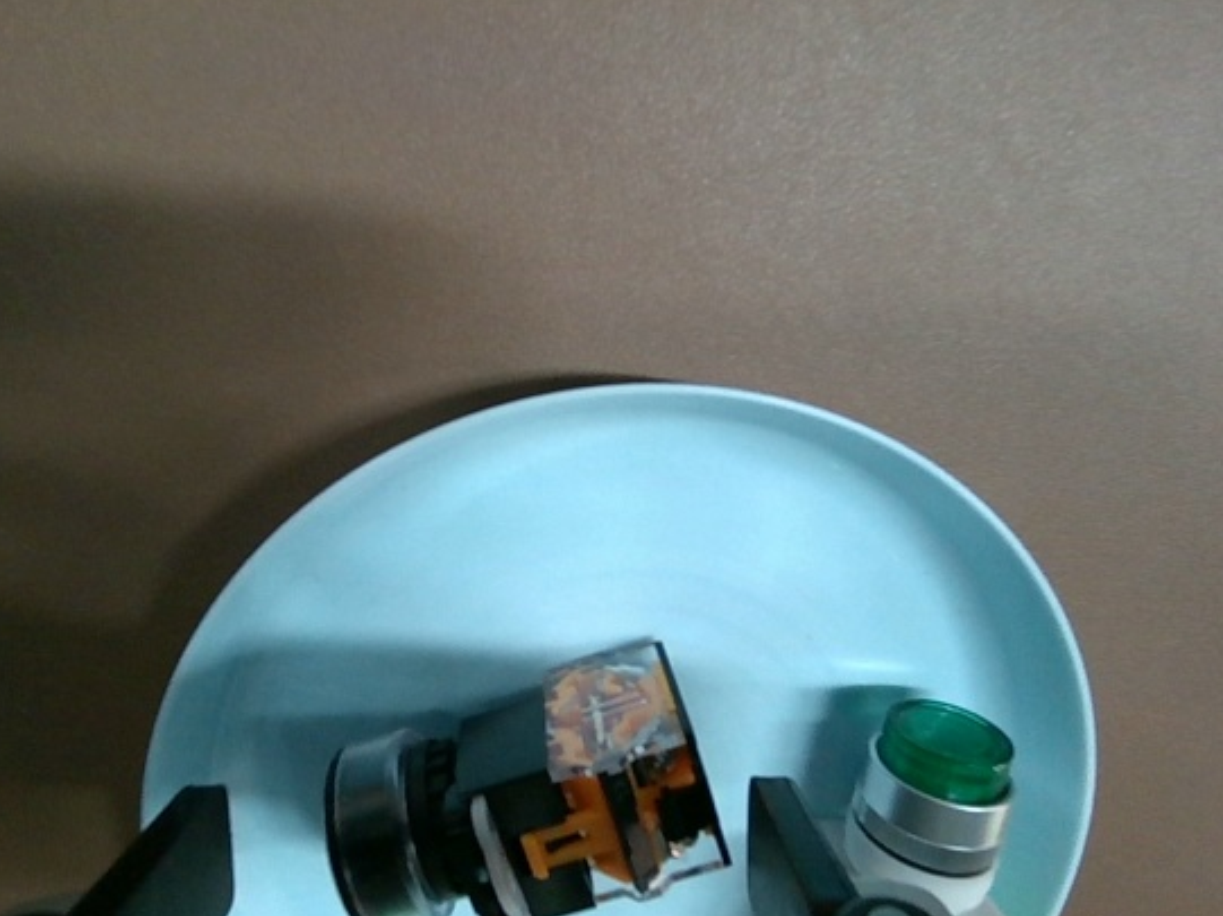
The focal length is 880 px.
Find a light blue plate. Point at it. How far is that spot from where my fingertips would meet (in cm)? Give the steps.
Where the fingertips would meet: pixel (495, 800), depth ~ 16.4 cm
Light blue plate: pixel (821, 577), depth ~ 17.2 cm
Forward = object depth - fingertip depth = 17.2 - 16.4 = 0.8 cm
Right of the fingertips ~ 6.4 cm
Down from the fingertips ~ -4.1 cm
Total distance = sqrt(forward**2 + right**2 + down**2) = sqrt(0.8**2 + 6.4**2 + (-4.1)**2) = 7.6 cm
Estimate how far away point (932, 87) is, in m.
0.151
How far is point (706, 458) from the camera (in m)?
0.161
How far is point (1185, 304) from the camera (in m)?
0.165
